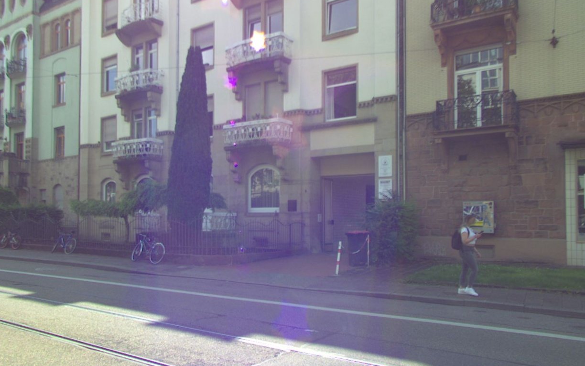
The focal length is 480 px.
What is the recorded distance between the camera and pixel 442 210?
1723 centimetres

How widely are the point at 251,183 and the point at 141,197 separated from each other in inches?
215

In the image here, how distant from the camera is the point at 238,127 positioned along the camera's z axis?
66.1 ft

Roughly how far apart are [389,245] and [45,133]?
25445 mm

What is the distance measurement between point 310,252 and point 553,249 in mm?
8183

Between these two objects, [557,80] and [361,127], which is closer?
[557,80]

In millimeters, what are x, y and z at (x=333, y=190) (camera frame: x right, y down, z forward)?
(1768, 344, 21543)

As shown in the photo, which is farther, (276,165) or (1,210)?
(1,210)

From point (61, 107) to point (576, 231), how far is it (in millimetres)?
28067

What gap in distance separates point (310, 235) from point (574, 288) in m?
10.4

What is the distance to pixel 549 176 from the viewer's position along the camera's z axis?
15704 millimetres

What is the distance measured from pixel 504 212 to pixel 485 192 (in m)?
0.85

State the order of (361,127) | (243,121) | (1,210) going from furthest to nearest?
(1,210) → (243,121) → (361,127)

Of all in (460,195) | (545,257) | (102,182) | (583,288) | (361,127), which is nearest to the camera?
(583,288)

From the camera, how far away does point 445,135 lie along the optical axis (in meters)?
16.4

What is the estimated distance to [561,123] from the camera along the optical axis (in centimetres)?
1565

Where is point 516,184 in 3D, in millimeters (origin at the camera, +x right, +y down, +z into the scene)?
(7024, 73, 16138)

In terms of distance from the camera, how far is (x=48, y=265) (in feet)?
51.2

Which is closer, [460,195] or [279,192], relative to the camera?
[460,195]

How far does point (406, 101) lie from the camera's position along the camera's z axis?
59.4 feet

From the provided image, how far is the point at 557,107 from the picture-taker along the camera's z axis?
15.7 m

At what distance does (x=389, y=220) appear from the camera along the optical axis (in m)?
15.4

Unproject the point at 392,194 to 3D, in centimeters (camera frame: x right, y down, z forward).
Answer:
(347, 42, 1740)
